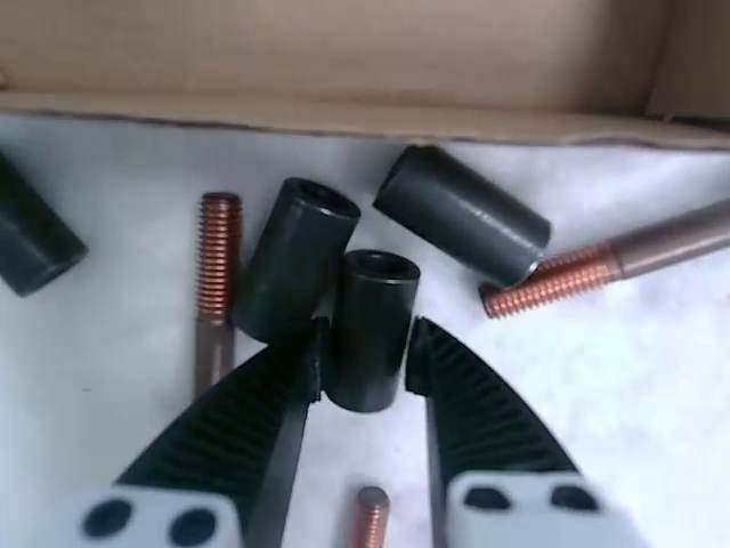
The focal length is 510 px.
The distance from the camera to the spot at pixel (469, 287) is 5.0 inches.
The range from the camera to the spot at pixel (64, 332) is 5.4 inches.
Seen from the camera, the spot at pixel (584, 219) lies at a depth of 4.6 inches.
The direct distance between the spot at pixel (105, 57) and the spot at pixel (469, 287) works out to 4.0 inches.
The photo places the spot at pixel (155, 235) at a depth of 5.1 inches.
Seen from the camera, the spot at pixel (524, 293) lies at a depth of 4.7 inches.
